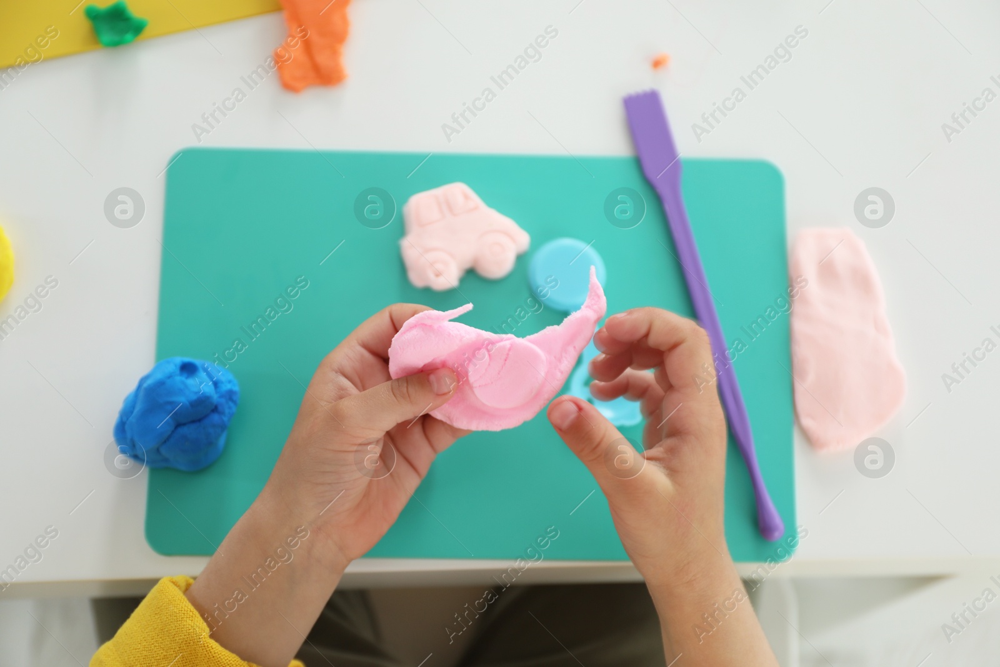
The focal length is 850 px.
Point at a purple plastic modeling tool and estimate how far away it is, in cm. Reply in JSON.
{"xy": [697, 282], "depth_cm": 37.5}
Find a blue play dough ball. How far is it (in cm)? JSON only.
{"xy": [178, 415], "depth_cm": 33.6}
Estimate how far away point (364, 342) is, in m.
0.32
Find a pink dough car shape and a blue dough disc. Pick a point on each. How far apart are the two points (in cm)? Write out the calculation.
Pink dough car shape: at (457, 238), depth ≈ 36.8 cm
Blue dough disc: at (564, 272), depth ≈ 37.2 cm
Gap across the image ≈ 4.9 cm
Depth gap = 37.2 − 36.8 = 0.4 cm
Total distance = √(gap across the image² + depth gap²) = √(4.9² + 0.4²) = 4.9 cm
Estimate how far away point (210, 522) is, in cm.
35.3
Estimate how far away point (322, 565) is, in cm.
31.8
